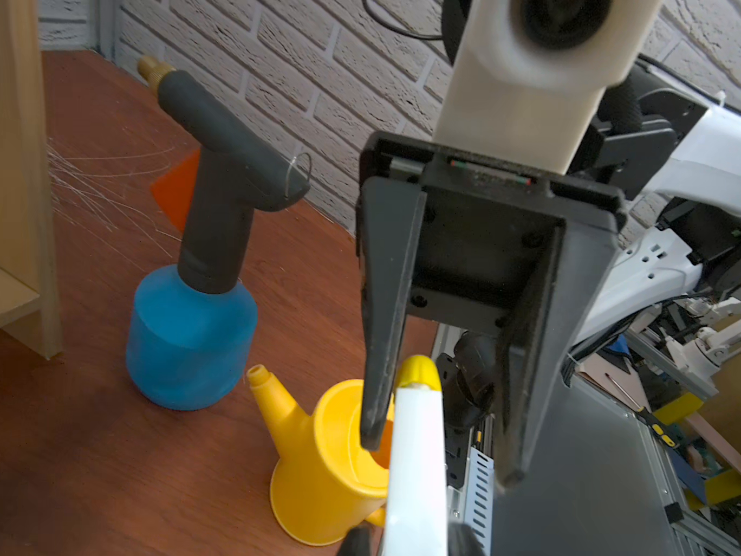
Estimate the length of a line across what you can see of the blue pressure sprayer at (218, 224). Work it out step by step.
Real span ≈ 23.2 cm
Edges: (211, 404), (224, 106)
Span in pixels = √((224 − 211)² + (404 − 106)²) = 298 px
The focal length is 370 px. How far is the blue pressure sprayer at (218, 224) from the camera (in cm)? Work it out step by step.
Depth = focal length × real span / span in pixels = 370 × 23.2 / 298 = 28.8 cm
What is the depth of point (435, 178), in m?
0.132
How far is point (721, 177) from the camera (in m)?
0.271
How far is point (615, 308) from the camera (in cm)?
40.6
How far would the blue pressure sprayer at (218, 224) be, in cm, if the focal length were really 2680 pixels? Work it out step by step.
Depth = focal length × real span / span in pixels = 2680 × 23.2 / 298 = 208.6 cm
